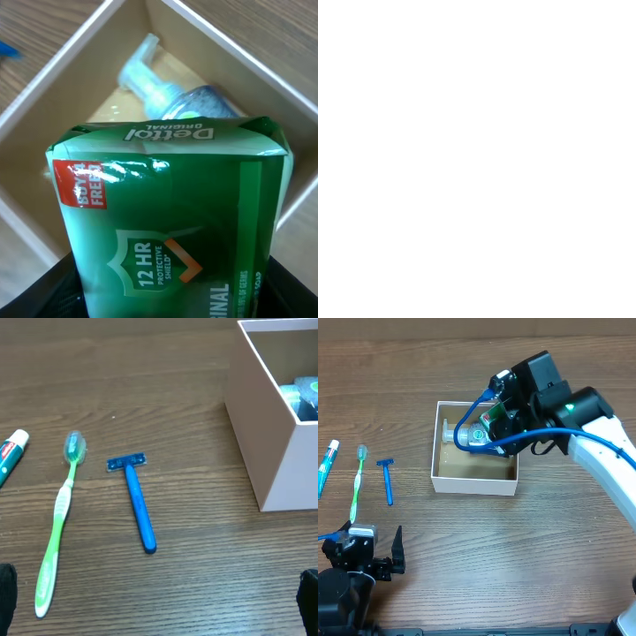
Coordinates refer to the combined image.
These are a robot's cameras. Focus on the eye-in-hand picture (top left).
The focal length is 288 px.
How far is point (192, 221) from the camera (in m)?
0.062
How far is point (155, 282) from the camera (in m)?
0.070
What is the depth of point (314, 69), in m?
0.284
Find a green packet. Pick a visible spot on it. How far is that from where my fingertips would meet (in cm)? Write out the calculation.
Where the fingertips would meet: at (167, 263), depth ≈ 9.5 cm
Green packet: at (170, 230), depth ≈ 6.4 cm
Ahead = object depth - fingertip depth = 6.4 - 9.5 = -3.1 cm
Right of the fingertips ≈ 0.1 cm
Down from the fingertips ≈ -1.9 cm
Straight-line distance = √(ahead² + right² + down²) = √((-3.1)² + 0.1² + (-1.9)²) = 3.6 cm
